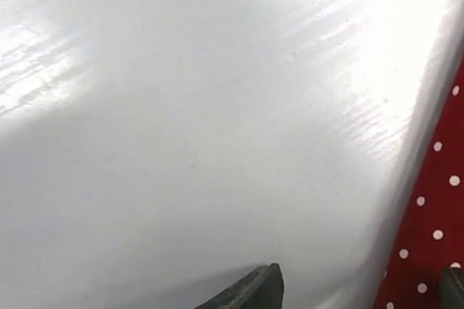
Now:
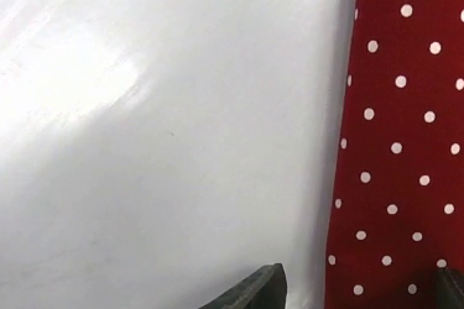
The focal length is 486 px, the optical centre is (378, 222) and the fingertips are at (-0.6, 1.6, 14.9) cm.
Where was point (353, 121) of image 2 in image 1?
[452, 128]
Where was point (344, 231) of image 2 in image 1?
[423, 228]
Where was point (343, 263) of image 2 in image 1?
[414, 259]
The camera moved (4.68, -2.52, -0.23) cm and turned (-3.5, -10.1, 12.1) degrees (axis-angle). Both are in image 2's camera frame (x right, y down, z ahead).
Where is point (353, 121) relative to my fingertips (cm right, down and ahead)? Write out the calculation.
In image 1: (452, 128)
Lens distortion: small
Corrected for the turn = (452, 128) rotated by (3.5, 10.1, -12.1) degrees = (518, 69)
Shift in x = 518 - 353 = 165 px
Pixels from centre = 518 - 378 = 140 px
Depth = (focal length * move right - pixels from centre * move ahead) / shift = (486 * 4.68 - 140 * (-0.23)) / 165 = (2274.48 - (-32.2)) / 165 = 2306.68 / 165 = 14.0 cm
Right of the camera = (x - centre x) * depth / focal length = (353 - 378) * 14.0 / 486 = -0.7 cm
Down from the camera = (y - centre y) * depth / focal length = (121 - 222) * 14.0 / 486 = -2.9 cm
From the fingertips = (right, down, depth) - fingertips = (-0.7, -2.9, 14.0) - (-0.6, 1.6, 14.9) = (-0.1, -4.5, -0.9) cm
Between the fingers? no
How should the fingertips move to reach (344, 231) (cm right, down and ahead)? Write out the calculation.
In image 1: (423, 228)
Lens distortion: small
Corrected for the turn = (423, 228) rotated by (3.5, 10.1, -12.1) degrees = (508, 179)
Shift in x = 508 - 344 = 164 px
Pixels from centre = 508 - 378 = 130 px
Depth = (focal length * move right - pixels from centre * move ahead) / shift = (486 * 4.68 - 130 * (-0.23)) / 164 = (2274.48 - (-29.9)) / 164 = 2304.38 / 164 = 14.1 cm
Right of the camera = (x - centre x) * depth / focal length = (344 - 378) * 14.1 / 486 = -1.0 cm
Down from the camera = (y - centre y) * depth / focal length = (231 - 222) * 14.1 / 486 = 0.3 cm
From the fingertips = (right, down, depth) - fingertips = (-1.0, 0.3, 14.1) - (-0.6, 1.6, 14.9) = (-0.4, -1.3, -0.8) cm
Between the fingers? maybe
